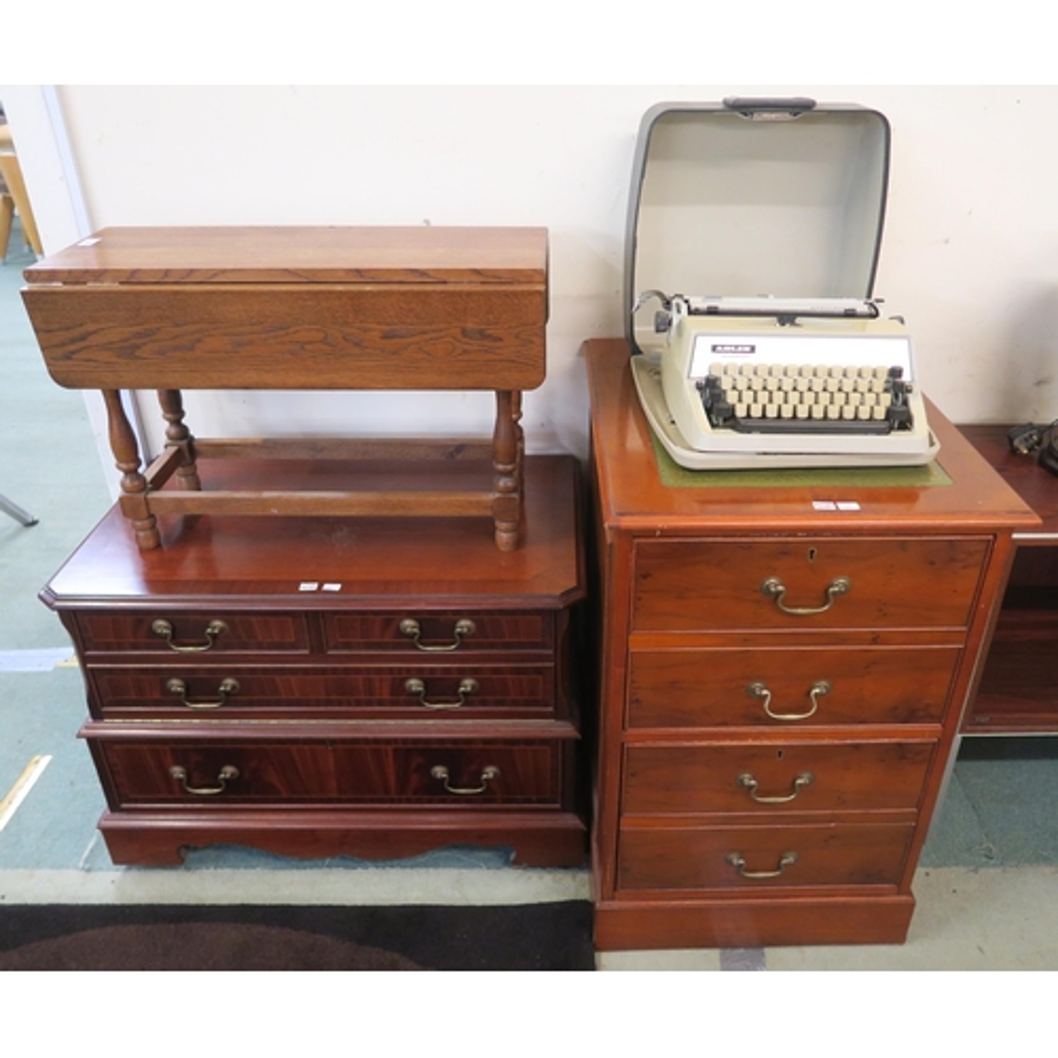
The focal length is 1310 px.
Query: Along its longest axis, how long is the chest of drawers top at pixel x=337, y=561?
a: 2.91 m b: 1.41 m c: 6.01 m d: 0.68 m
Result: d
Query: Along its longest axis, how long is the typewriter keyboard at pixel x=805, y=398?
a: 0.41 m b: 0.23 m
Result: b
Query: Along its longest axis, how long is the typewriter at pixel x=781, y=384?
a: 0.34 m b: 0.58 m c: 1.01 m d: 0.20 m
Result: a
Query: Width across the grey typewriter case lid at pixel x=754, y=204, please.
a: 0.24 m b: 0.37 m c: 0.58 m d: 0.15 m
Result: b
